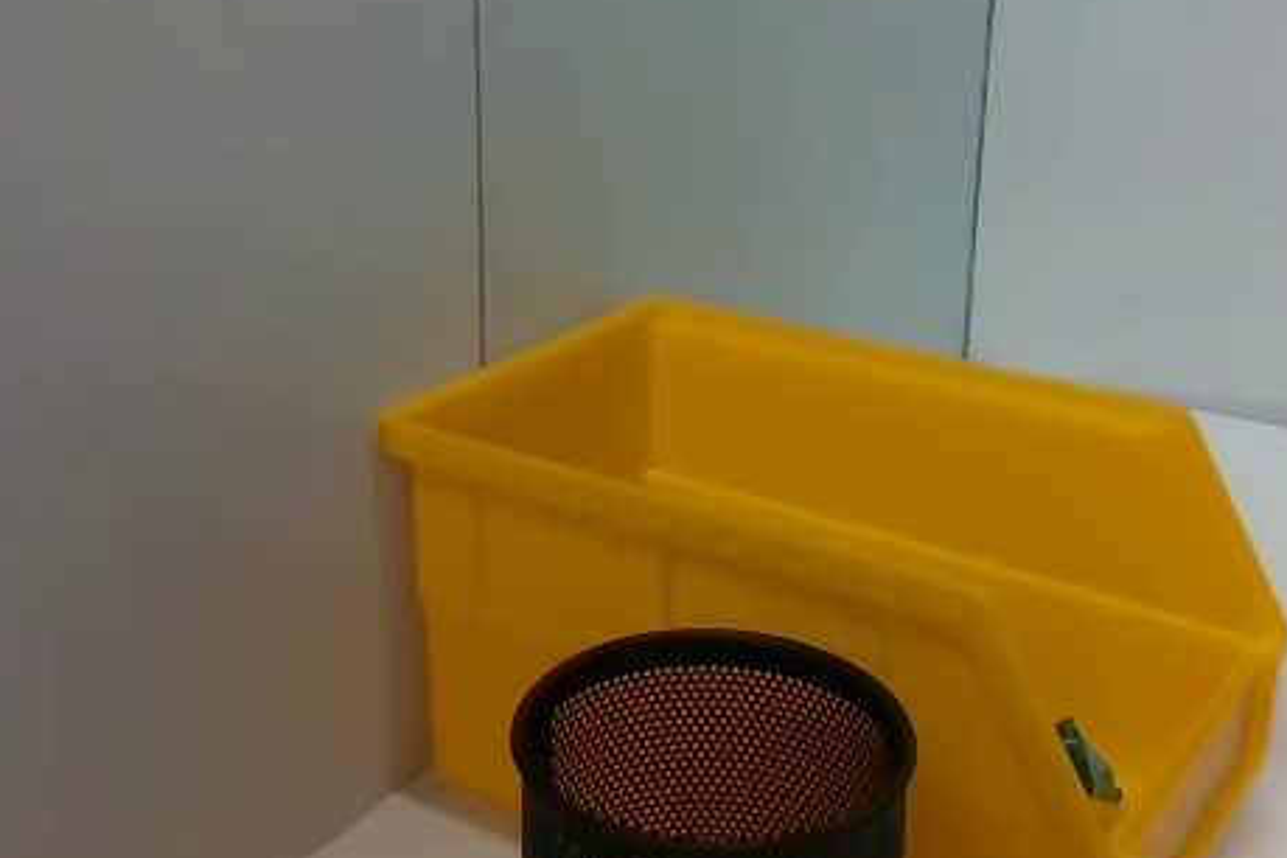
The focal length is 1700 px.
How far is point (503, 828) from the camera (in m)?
0.489
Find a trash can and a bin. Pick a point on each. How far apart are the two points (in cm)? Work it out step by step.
Trash can: pixel (713, 775), depth ≈ 37.7 cm
Bin: pixel (1019, 545), depth ≈ 51.1 cm
Offset across the image ≈ 10.2 cm
Depth offset = 51.1 - 37.7 = 13.4 cm
Straight-line distance = √(offset across the image² + depth offset²) = √(10.2² + 13.4²) = 16.8 cm
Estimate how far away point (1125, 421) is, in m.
0.485
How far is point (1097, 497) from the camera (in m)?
0.494
